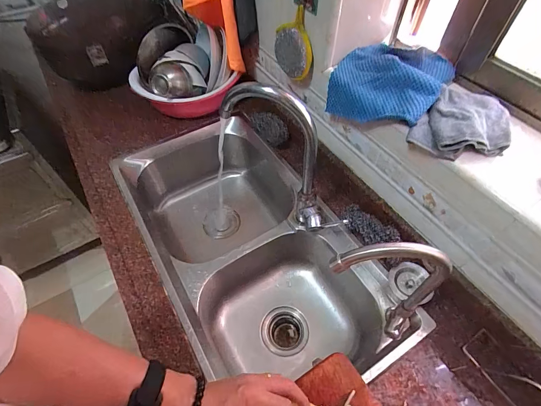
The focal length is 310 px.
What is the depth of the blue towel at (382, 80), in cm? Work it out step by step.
Edges: (332, 70), (451, 81)
Real span ≈ 23.3 cm
Apparent span = √((451 − 332)² + (81 − 70)²) = 120 px
Depth = focal length × real span ÷ apparent span = 310 × 23.3 ÷ 120 = 60.2 cm
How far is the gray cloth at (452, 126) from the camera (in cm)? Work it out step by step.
Edges: (408, 130), (511, 130)
Real span ≈ 16.7 cm
Apparent span = 511 − 408 = 103 px
Depth = focal length × real span ÷ apparent span = 310 × 16.7 ÷ 103 = 50.3 cm
